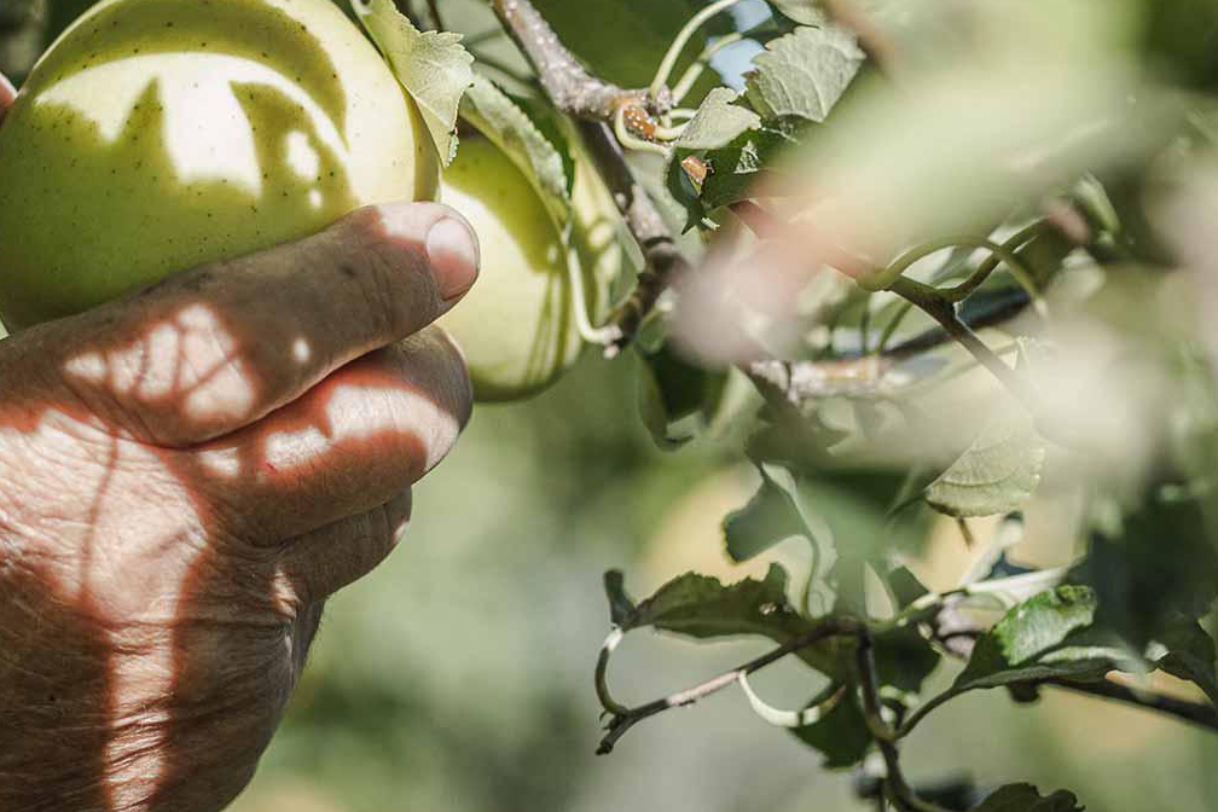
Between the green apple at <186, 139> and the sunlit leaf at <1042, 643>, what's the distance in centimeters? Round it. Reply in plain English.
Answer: Roughly 18cm.
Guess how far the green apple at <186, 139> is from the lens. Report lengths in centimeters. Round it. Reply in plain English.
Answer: The depth is 34cm.
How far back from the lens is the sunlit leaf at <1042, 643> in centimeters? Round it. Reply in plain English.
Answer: Roughly 38cm.
